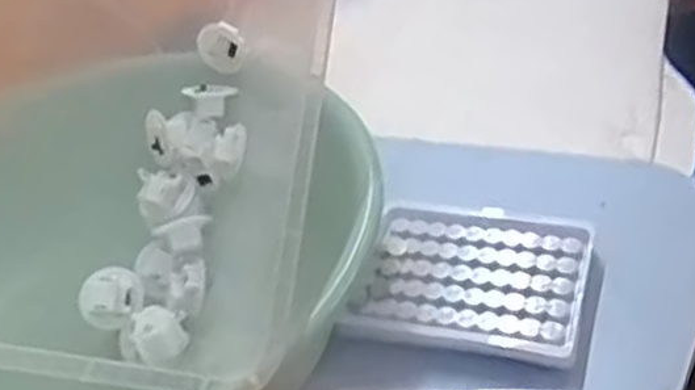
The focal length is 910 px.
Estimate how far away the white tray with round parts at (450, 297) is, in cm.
51.8
